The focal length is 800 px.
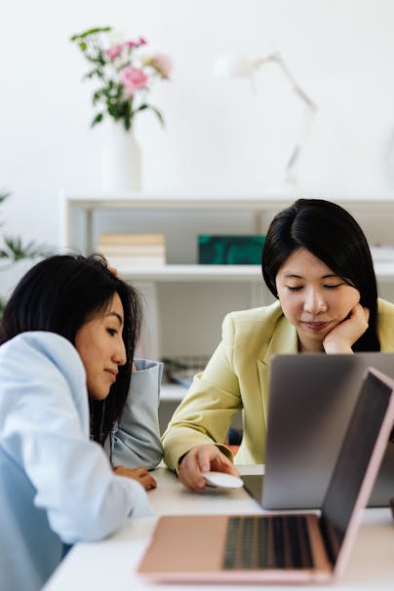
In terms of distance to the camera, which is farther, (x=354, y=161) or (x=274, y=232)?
(x=354, y=161)

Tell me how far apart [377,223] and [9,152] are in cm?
145

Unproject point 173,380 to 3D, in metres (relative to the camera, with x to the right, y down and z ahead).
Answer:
(-0.09, 0.31, 2.91)

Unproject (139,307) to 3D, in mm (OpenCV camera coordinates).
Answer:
(-112, 24, 1570)

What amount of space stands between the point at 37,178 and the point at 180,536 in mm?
2320

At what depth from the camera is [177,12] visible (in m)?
3.07

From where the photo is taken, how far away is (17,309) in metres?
1.28

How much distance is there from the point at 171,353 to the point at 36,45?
1290mm

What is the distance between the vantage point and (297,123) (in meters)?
3.06

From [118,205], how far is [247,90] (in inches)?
26.6

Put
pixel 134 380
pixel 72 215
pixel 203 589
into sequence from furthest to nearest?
pixel 72 215
pixel 134 380
pixel 203 589

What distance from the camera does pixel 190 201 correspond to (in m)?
2.79

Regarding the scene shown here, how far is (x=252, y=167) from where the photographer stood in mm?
3068

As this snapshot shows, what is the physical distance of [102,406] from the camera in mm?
1448

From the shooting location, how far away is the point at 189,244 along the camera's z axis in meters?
3.10

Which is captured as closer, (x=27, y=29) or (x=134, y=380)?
(x=134, y=380)

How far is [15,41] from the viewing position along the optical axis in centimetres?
310

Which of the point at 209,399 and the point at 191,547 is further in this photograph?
the point at 209,399

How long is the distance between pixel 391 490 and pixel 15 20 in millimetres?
2564

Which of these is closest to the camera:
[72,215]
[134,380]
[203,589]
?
[203,589]

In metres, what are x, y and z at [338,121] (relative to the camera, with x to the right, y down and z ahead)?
(0.54, -0.67, 3.06)

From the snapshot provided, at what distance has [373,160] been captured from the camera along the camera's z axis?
307cm

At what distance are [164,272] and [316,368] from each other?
5.78ft
